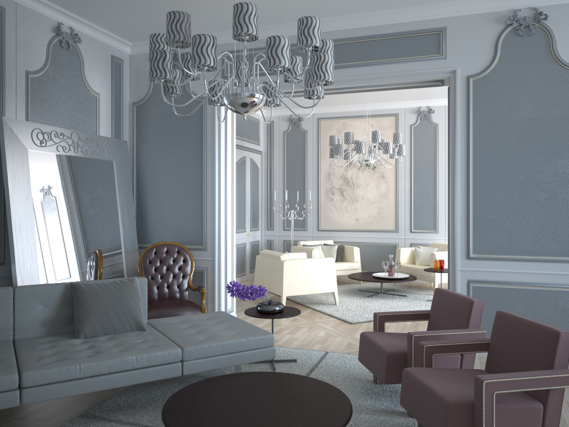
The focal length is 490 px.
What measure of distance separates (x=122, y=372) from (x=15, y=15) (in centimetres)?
274

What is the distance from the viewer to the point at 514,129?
3.76 metres

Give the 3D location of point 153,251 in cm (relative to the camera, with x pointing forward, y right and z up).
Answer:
(444, -118, -42)

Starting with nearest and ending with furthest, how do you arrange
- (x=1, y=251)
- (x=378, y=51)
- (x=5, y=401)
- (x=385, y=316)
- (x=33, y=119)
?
1. (x=5, y=401)
2. (x=385, y=316)
3. (x=1, y=251)
4. (x=33, y=119)
5. (x=378, y=51)

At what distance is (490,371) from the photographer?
8.13 ft

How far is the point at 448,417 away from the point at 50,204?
3.17 m

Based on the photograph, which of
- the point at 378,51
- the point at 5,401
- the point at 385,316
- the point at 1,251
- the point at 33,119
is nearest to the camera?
the point at 5,401

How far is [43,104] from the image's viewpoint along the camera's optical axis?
387cm

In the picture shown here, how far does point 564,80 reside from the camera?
365 centimetres

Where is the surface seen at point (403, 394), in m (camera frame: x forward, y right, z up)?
(2.41, 0.58, -0.93)

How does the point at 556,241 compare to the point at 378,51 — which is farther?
the point at 378,51

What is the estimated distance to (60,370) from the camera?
7.97 feet

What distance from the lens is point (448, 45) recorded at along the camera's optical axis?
154 inches

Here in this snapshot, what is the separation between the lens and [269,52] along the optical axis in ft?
7.29

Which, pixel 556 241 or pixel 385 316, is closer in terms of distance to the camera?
pixel 385 316

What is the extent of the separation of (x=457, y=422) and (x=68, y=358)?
1.91m

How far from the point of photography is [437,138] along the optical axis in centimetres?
741

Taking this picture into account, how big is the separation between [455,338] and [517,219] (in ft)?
4.79

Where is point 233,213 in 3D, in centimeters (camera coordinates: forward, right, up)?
(479, -49, -9)

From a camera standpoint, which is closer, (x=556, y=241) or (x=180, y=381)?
(x=180, y=381)

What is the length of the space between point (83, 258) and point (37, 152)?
928mm

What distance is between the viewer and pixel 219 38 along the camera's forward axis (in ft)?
15.0

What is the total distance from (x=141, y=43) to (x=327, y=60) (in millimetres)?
2932
